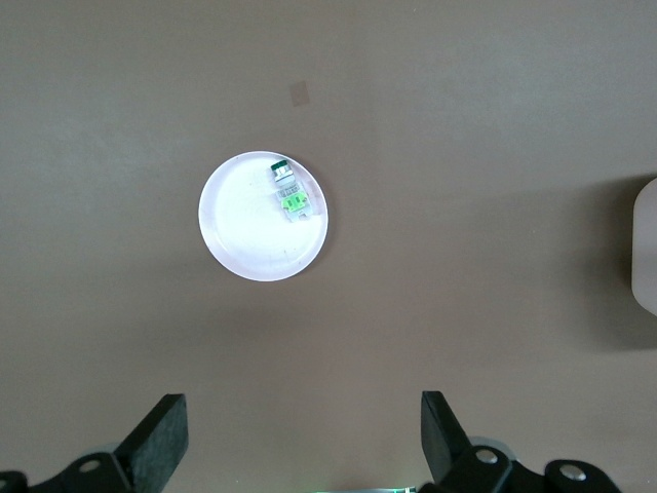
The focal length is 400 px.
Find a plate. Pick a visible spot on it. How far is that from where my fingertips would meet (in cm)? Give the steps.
Where the fingertips would meet: at (306, 401), depth ≈ 16.4 cm
Plate: at (249, 235), depth ≈ 58.6 cm
Forward = object depth − fingertip depth = 58.6 − 16.4 = 42.2 cm
Right of the fingertips ≈ -11.0 cm
Down from the fingertips ≈ -8.5 cm
Straight-line distance = √(forward² + right² + down²) = √(42.2² + (-11.0)² + (-8.5)²) = 44.4 cm
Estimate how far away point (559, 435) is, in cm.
62.3
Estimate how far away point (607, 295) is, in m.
0.57
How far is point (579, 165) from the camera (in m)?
0.54
